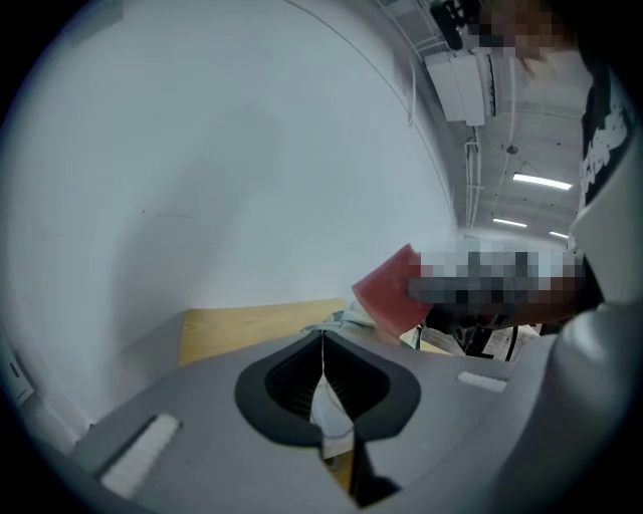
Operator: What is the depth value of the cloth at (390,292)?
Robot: 18.3cm, roughly.
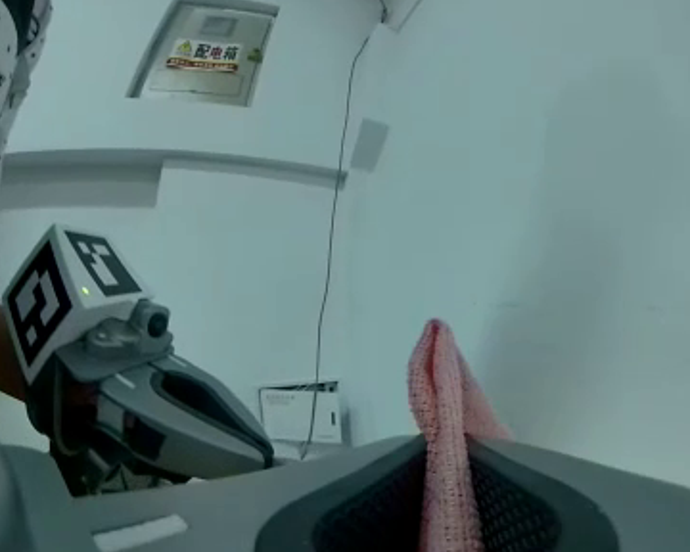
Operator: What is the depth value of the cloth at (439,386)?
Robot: 9.8cm, roughly.
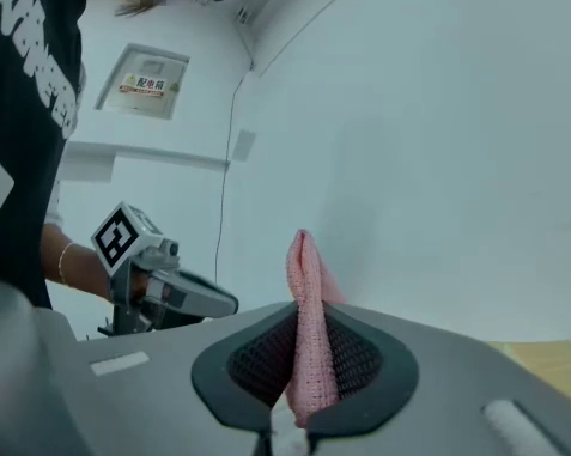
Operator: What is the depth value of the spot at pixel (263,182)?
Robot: 91.5cm, roughly.
